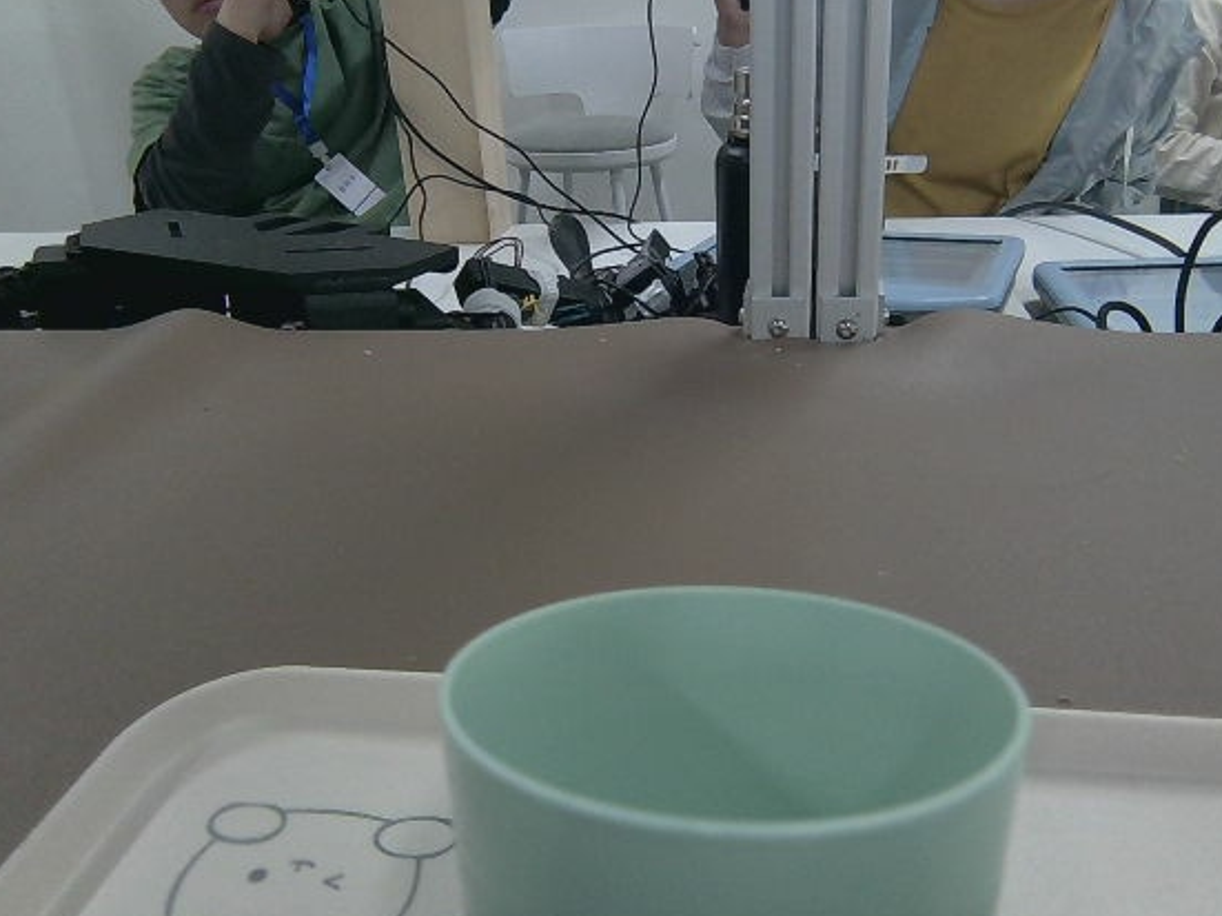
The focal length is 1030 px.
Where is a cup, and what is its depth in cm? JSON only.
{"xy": [679, 759], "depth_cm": 19.3}
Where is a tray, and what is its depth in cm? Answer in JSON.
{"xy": [276, 799], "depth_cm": 24.8}
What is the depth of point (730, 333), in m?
0.535
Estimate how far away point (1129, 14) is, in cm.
122.2
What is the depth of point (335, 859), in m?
0.231
